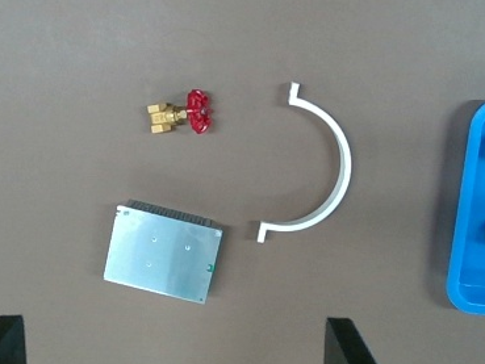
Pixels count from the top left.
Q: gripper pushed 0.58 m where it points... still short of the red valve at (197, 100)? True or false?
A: False.
